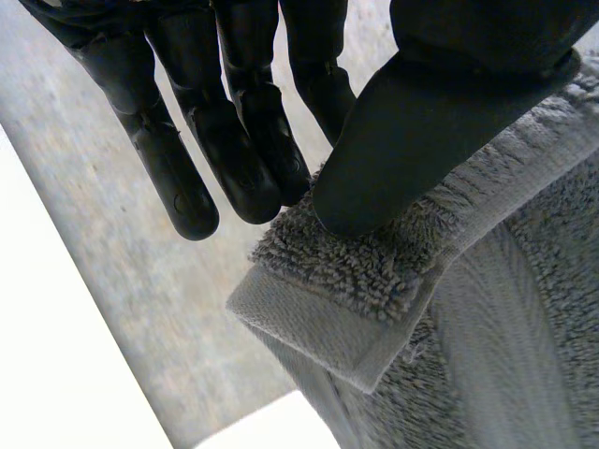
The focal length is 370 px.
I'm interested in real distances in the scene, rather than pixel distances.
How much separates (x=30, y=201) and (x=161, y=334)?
0.337 m

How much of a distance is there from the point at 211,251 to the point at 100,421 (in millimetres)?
327

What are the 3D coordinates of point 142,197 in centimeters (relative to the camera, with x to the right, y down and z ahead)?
(-29.9, -5.6, 69.4)

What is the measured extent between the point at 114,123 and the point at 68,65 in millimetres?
134

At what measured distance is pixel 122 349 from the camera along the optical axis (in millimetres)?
693

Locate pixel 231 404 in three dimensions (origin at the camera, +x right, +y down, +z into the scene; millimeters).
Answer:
(-135, 348, 717)

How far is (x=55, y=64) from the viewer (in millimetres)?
675

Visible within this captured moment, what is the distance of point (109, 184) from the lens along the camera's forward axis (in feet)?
2.255

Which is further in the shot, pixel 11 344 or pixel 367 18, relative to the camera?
pixel 367 18

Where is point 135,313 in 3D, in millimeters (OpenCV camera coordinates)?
(-314, 164, 695)

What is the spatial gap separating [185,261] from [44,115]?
0.374m

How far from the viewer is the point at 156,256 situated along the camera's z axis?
698 mm

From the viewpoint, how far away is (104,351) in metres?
0.644

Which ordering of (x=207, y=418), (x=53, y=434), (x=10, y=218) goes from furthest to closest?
(x=207, y=418)
(x=10, y=218)
(x=53, y=434)

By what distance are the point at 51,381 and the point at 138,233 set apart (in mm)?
273

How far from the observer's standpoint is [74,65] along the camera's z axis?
0.680 metres

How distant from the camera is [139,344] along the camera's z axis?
697 millimetres

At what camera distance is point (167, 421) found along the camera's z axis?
70.2cm

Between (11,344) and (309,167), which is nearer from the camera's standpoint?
(11,344)

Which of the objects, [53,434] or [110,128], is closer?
[53,434]

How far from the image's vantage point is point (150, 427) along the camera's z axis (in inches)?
25.54

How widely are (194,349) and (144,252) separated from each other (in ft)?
0.690

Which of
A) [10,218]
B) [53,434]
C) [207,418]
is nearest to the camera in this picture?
[53,434]
